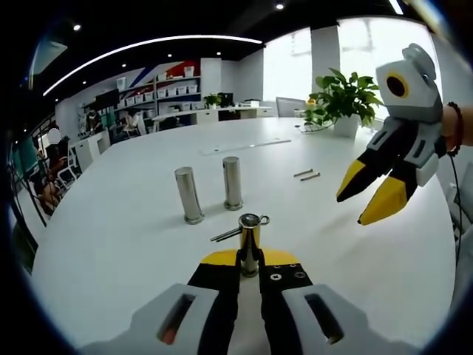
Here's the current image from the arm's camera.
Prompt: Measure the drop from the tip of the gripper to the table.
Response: I'd estimate 0.022 metres.

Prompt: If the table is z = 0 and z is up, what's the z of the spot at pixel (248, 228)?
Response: Its height is 0.059 metres.

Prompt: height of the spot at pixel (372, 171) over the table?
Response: Its height is 0.077 metres.

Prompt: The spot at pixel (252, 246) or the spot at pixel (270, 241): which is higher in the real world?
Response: The spot at pixel (252, 246) is higher.

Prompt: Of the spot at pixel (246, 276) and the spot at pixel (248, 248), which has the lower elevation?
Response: The spot at pixel (246, 276) is lower.

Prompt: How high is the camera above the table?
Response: It's 0.128 metres up.

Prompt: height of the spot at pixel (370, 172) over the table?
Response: Its height is 0.075 metres.

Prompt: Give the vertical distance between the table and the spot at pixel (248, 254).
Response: It's 0.032 metres up.

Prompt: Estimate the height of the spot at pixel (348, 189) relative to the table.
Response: Its height is 0.055 metres.

